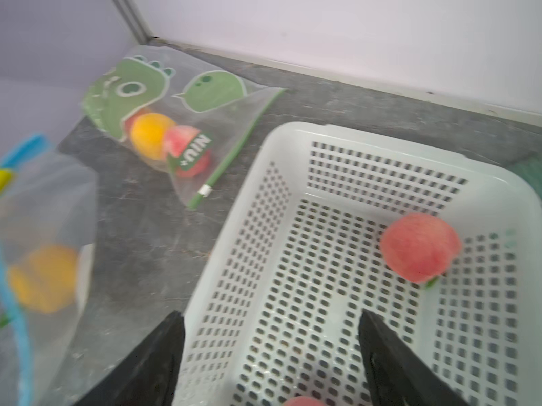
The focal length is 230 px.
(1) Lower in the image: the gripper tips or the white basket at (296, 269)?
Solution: the gripper tips
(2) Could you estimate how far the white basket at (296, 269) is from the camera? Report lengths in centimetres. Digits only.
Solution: 30.3
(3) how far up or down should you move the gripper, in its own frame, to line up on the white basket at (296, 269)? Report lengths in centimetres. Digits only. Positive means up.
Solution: -12.8
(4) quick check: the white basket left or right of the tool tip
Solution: right
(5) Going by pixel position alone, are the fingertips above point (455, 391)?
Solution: yes
